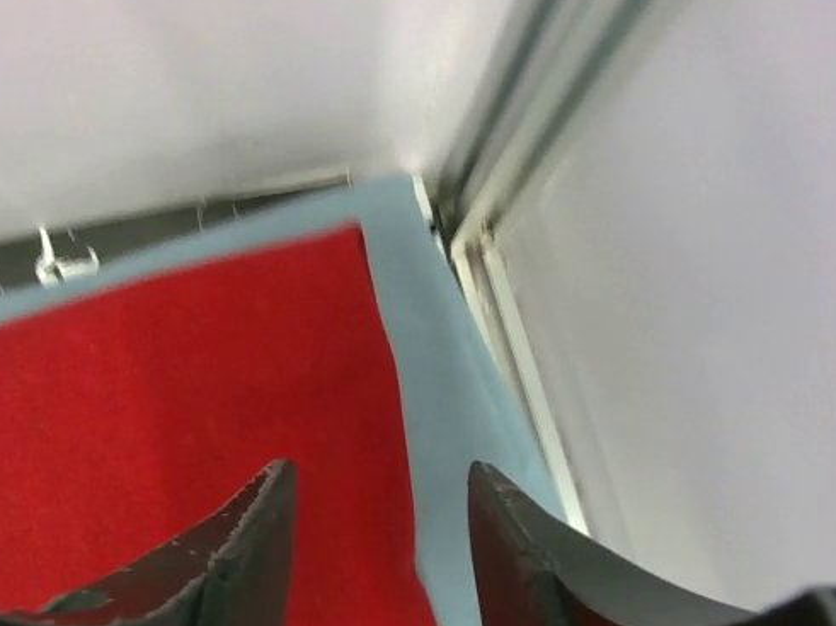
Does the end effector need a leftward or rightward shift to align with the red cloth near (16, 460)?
left

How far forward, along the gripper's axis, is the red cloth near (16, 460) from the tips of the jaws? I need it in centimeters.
3.8

